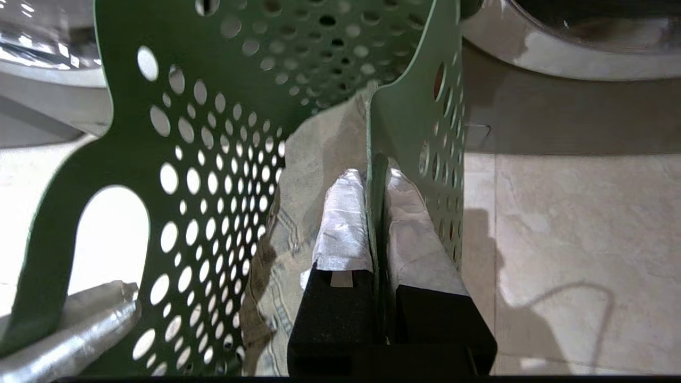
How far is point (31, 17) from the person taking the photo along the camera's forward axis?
464 millimetres

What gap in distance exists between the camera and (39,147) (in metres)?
0.974

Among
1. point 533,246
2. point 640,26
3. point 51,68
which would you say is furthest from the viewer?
point 533,246

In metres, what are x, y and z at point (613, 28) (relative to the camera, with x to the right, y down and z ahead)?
(0.297, -0.180, 0.373)

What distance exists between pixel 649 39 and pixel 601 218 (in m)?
0.425

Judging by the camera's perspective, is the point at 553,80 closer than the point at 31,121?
Yes

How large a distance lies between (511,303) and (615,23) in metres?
0.506

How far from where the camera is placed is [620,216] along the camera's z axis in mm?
682

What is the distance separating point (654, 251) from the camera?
0.655 m

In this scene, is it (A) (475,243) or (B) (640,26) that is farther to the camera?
(A) (475,243)

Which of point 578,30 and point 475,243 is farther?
point 475,243

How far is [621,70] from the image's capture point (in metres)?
0.415

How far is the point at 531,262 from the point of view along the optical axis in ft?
2.257

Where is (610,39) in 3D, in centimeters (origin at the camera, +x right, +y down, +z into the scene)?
(29.9, -17.1, 38.0)

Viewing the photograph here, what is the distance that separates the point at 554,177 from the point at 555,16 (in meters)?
0.454

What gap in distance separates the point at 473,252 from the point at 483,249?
21mm

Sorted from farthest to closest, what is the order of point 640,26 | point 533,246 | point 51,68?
point 533,246, point 51,68, point 640,26

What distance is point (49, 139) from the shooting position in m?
0.920

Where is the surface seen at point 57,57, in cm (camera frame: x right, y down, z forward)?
(-44.3, -21.0, 52.8)

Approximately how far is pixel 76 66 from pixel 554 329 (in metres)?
0.954

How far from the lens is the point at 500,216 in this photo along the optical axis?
72.6 cm

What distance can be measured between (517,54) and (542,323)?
512 mm

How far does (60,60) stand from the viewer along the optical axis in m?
0.535
